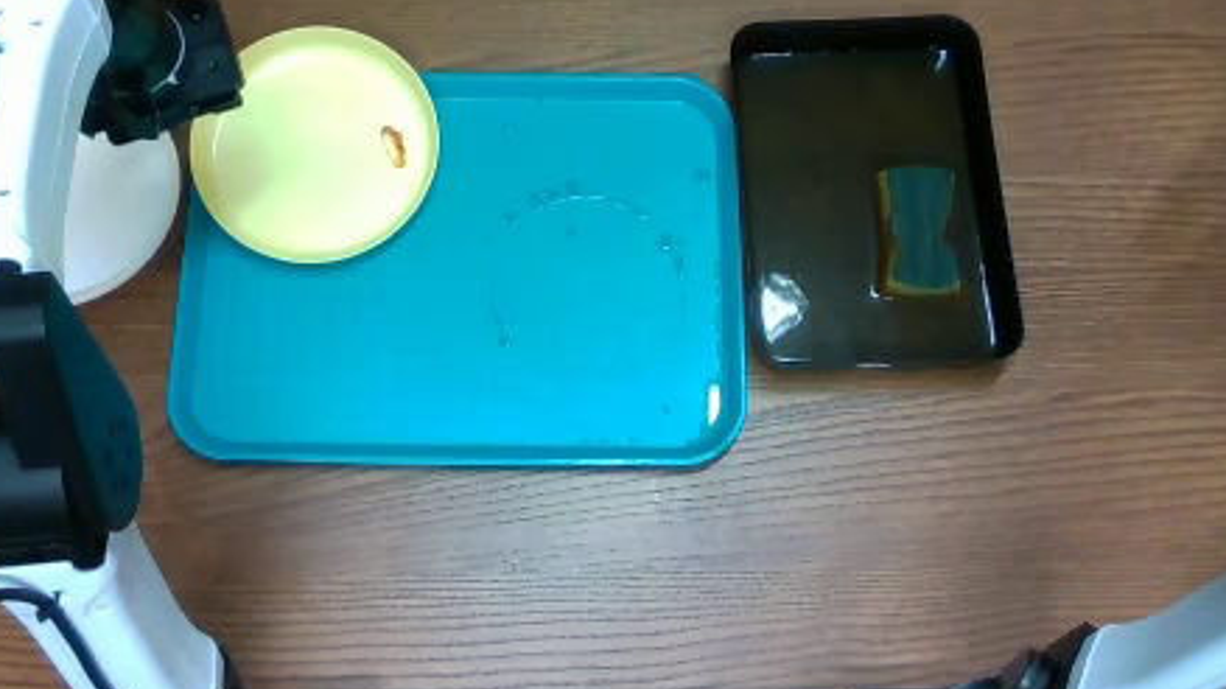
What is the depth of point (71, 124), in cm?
56.8
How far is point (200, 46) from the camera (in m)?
0.771
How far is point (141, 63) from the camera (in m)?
0.713
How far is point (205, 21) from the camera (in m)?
0.774
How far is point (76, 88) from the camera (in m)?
0.577
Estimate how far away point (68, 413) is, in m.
0.476
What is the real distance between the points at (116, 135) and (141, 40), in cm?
11.3
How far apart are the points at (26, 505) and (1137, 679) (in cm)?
51.9
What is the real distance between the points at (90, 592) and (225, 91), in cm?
33.7
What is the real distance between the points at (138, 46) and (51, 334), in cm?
27.2
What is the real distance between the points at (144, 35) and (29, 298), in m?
0.269
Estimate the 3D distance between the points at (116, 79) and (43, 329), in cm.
29.2
